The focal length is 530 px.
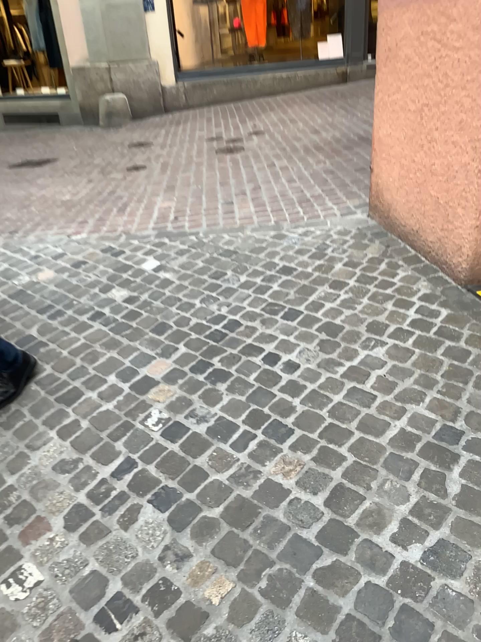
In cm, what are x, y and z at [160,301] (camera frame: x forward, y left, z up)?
(278, 41, 7)

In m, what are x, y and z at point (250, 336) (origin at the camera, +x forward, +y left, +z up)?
(2.40, -0.05, -0.10)

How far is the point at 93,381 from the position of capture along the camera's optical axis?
7.46ft

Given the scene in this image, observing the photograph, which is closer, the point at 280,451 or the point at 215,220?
the point at 280,451

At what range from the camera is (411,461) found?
66.0 inches

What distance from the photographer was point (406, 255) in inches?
112

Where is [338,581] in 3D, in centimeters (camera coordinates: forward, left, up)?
(138, -26, -69)

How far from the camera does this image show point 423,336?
222 cm

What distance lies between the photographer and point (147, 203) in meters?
4.27

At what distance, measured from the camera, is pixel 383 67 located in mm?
2775

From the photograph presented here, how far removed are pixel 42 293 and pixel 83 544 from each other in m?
1.79

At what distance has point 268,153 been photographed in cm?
498

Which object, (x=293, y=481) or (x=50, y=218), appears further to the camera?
(x=50, y=218)

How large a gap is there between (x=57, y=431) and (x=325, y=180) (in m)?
2.87

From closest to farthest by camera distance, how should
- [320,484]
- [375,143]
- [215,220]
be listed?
[320,484] → [375,143] → [215,220]

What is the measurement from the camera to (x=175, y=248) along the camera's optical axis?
3312 mm

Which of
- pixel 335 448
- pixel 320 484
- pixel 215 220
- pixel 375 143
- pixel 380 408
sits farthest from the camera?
pixel 215 220

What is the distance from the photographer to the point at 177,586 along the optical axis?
144cm

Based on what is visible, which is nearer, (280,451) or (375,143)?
(280,451)

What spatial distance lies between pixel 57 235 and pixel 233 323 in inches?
75.2

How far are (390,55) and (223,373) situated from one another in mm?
1826

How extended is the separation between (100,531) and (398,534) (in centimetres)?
88

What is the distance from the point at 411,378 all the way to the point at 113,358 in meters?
1.27
